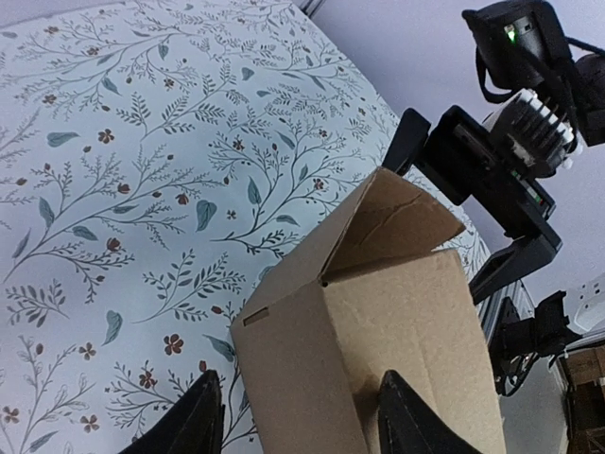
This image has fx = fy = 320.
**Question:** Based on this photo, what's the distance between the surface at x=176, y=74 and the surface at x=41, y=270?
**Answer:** 26.6 cm

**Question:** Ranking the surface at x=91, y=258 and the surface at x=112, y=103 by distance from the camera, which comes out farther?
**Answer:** the surface at x=112, y=103

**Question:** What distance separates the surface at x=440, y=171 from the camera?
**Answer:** 22.8 cm

